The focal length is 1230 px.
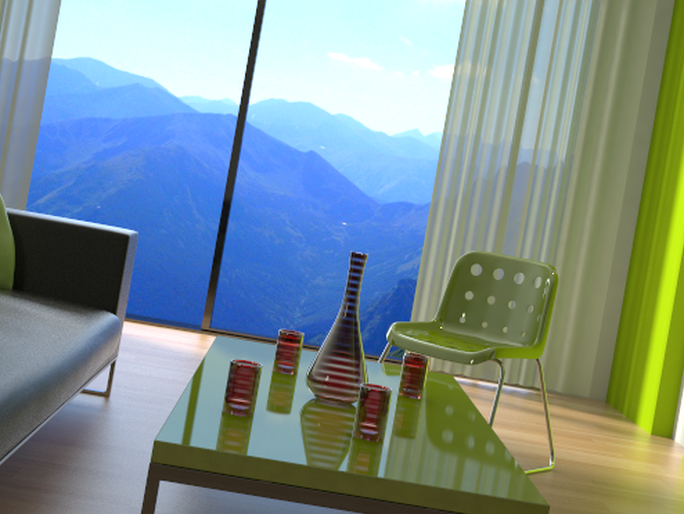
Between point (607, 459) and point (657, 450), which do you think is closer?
point (607, 459)

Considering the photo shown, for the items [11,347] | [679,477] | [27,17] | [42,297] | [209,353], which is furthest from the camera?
[27,17]

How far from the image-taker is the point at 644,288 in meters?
6.38

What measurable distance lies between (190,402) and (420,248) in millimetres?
9981

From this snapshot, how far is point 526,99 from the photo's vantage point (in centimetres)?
654

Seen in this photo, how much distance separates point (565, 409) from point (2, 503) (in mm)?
3737

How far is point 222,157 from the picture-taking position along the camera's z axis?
12788 mm

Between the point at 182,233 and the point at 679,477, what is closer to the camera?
the point at 679,477

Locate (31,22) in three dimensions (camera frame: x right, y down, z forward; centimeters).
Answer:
(-164, -124, 643)

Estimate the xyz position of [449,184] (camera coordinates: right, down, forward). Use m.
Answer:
(0.57, -0.39, 6.55)

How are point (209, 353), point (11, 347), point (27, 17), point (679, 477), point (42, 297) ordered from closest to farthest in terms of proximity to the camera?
point (11, 347) < point (209, 353) < point (42, 297) < point (679, 477) < point (27, 17)

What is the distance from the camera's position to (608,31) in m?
6.54

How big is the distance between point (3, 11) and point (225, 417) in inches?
169

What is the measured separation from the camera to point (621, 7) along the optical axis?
21.5ft

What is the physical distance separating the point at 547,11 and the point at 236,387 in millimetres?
4222

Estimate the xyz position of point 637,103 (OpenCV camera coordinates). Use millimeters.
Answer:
(1585, -824, 6542)

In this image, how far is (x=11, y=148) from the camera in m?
6.47

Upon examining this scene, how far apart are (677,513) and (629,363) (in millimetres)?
2213

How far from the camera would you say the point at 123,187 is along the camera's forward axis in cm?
1265

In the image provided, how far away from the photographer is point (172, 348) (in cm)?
600

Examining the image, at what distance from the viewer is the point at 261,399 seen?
312cm

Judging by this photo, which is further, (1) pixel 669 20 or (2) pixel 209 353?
(1) pixel 669 20

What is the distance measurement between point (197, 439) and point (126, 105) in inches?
409
